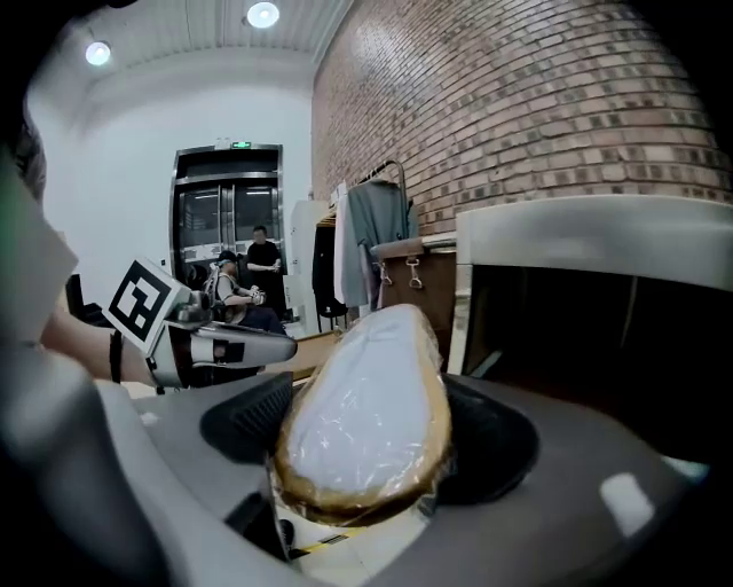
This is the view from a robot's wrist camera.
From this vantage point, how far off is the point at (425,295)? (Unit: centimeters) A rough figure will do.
I'd say 34 cm.
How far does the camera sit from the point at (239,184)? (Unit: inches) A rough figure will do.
Estimated at 94 in.
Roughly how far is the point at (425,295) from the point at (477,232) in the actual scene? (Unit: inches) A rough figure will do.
Close to 6 in.
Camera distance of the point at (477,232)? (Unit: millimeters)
210 mm, roughly.
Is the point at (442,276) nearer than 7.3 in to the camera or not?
no
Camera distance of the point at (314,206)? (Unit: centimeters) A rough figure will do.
The depth is 204 cm.
